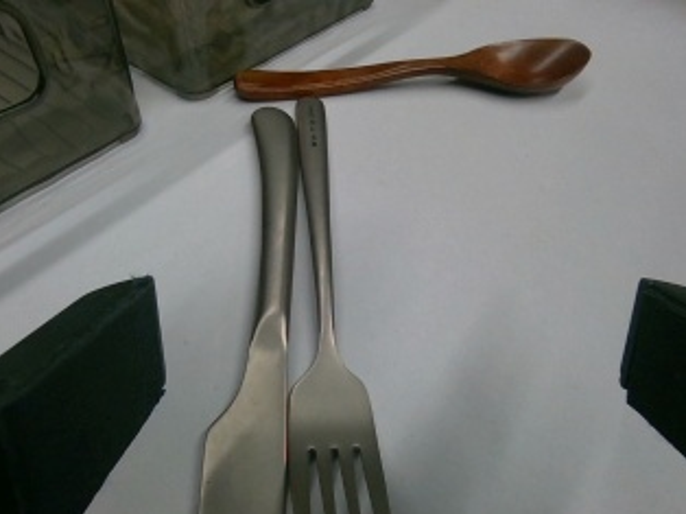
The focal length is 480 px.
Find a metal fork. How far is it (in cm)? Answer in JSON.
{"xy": [330, 423], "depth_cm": 13.0}
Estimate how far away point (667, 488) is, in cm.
13.1
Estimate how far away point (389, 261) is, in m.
0.17
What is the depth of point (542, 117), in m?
0.24
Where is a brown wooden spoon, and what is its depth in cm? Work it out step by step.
Location: (518, 66)
Edge pixels: (238, 73), (584, 65)
Apparent size = sqrt((584 - 238)**2 + (73 - 65)**2) = 346 px
Actual size ~ 17.3 cm
Distance from the camera = focal length * actual size / apparent size = 480 * 17.3 / 346 = 24.0 cm
